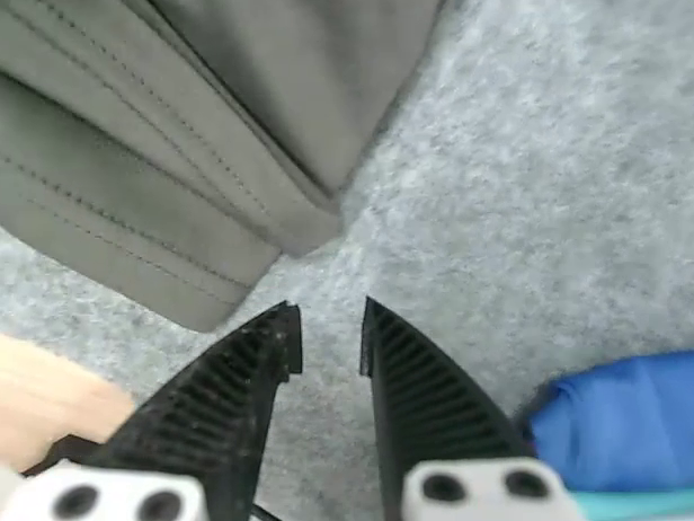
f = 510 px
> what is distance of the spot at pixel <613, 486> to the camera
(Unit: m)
0.166
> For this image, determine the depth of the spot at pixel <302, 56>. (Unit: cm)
13.4
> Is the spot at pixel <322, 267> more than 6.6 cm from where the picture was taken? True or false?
true
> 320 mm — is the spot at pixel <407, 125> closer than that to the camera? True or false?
true
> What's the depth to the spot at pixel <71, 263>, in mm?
150
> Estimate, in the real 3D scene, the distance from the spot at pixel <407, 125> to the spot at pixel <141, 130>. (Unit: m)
0.073
